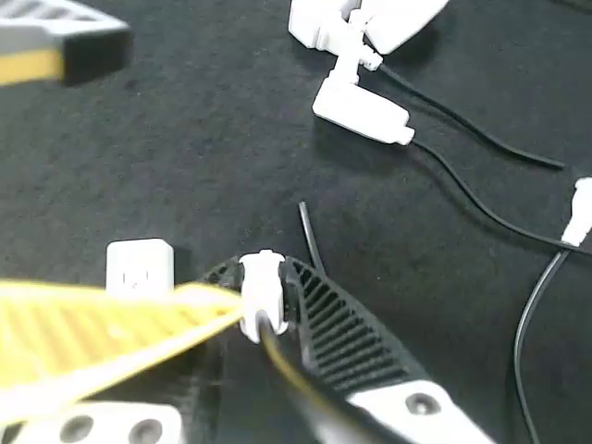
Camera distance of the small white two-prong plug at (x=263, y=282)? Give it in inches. 5 in
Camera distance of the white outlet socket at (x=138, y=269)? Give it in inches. 8 in
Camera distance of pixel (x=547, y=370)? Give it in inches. 9 in
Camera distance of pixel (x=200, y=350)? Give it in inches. 4 in
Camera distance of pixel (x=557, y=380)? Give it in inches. 9 in
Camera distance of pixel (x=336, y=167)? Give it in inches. 10 in
